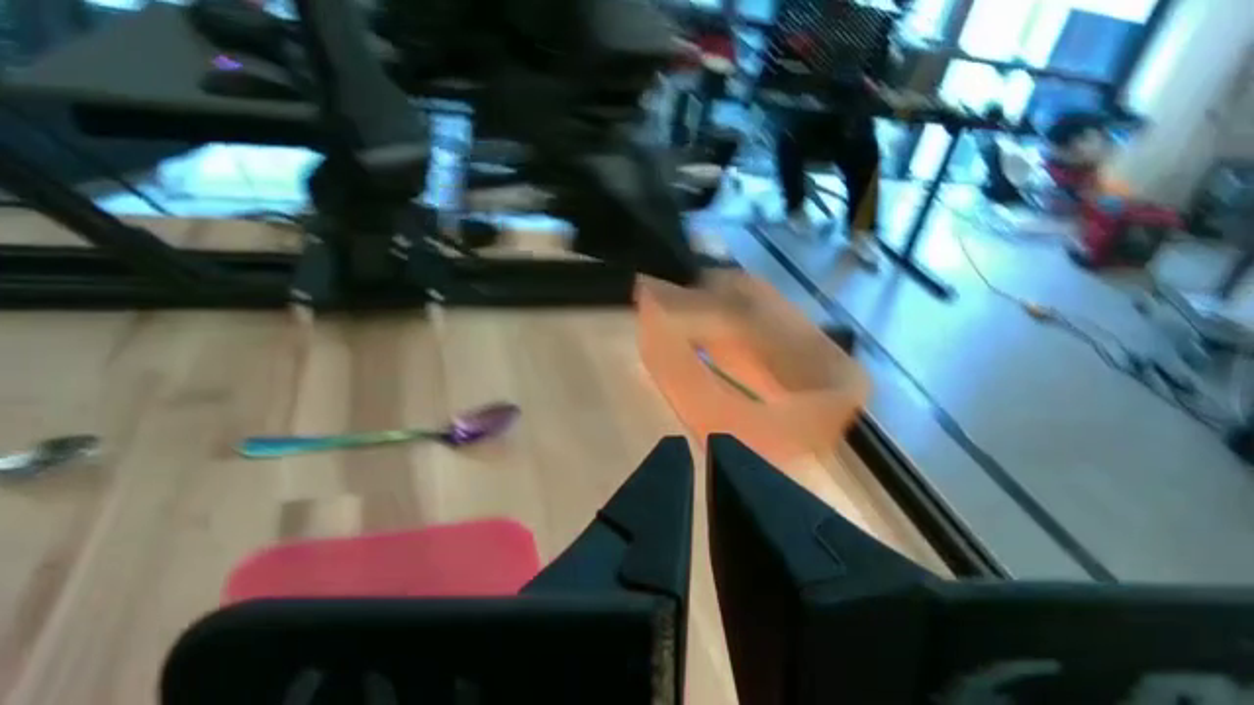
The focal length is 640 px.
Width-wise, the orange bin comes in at 8.3 inches.
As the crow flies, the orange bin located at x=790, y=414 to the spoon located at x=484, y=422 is 8.3 inches.
